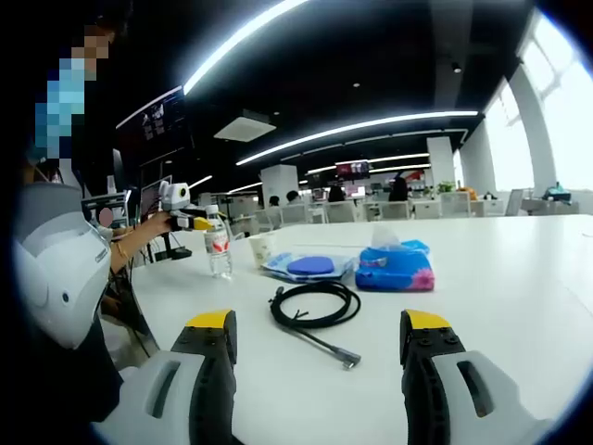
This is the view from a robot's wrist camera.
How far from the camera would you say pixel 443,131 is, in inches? 147.7 in
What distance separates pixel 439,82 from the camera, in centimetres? 210.7 cm
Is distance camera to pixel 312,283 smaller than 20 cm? No
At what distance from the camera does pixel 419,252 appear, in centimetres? 29.3 cm
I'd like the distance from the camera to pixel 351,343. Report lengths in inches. 7.5 in
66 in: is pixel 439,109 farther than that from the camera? Yes
